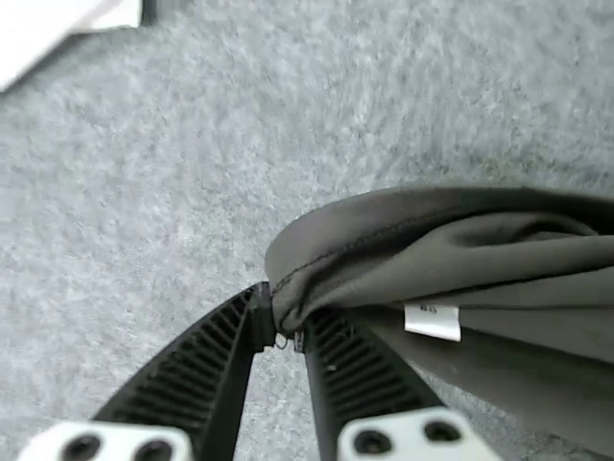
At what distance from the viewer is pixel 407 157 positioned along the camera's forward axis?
17.3 centimetres

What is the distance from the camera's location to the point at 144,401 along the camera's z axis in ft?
0.27

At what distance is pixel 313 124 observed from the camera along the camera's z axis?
17.6 cm

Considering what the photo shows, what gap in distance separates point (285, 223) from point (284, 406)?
0.08 m

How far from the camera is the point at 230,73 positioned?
178 mm

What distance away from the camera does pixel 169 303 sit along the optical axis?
0.20 meters

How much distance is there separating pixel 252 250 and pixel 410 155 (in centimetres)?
7.6

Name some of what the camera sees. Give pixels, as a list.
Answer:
- olive shirt (451,260)
- small white label (432,322)

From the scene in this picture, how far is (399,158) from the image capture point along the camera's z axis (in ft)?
0.57

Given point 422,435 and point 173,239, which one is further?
point 173,239

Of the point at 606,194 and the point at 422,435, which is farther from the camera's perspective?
the point at 606,194

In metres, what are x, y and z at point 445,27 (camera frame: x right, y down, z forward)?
(0.056, -0.073, 0.164)

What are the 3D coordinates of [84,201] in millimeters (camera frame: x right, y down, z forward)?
(-94, -11, 196)

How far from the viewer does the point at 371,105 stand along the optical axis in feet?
0.56

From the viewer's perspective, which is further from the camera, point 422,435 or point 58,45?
point 58,45

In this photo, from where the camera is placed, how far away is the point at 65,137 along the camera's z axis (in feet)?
0.63

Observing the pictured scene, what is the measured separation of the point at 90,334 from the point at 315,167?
0.434 feet

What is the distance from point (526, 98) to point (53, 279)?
0.708ft
